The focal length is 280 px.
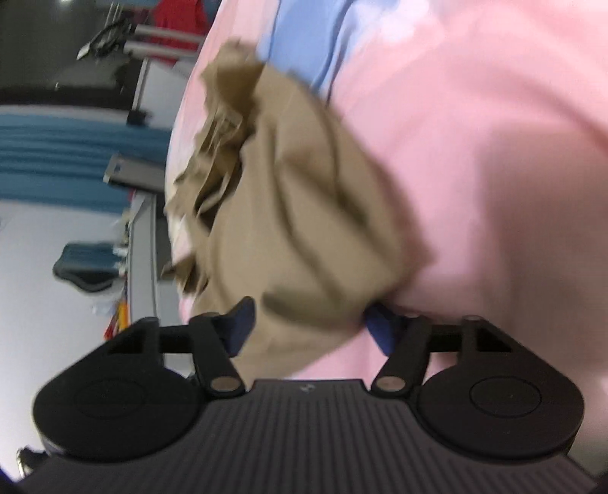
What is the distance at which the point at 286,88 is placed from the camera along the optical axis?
19.6 centimetres

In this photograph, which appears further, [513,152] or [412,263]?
[412,263]

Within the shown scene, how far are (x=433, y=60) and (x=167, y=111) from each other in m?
1.812

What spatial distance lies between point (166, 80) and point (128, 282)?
3.824 feet

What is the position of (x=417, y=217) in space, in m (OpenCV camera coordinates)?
(0.051, -0.008, 0.124)

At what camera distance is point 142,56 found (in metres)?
0.846

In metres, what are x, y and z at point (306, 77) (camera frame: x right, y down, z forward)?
(-0.001, -0.125, 0.199)

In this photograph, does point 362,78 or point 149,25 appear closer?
point 362,78

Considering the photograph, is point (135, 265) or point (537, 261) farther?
point (135, 265)

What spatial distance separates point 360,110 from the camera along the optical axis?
0.155 meters

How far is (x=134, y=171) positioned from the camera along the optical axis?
49.66 inches

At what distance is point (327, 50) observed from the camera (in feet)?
0.580

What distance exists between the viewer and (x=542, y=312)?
0.248ft

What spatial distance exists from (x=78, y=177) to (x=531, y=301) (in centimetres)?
220.4

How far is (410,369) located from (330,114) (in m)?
0.158

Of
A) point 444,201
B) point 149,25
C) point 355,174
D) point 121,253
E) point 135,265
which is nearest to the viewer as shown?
point 444,201

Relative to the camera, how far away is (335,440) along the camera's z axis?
4.4 centimetres

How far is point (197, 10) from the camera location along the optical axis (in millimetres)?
851

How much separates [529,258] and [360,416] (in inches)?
3.33

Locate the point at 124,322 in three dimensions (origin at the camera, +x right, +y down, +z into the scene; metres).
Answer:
(-0.839, 0.399, 1.044)

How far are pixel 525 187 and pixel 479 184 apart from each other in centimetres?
2.1

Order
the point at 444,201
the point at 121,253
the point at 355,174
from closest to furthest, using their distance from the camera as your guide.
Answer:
the point at 444,201 → the point at 355,174 → the point at 121,253

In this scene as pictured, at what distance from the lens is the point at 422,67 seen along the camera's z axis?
12.0 centimetres
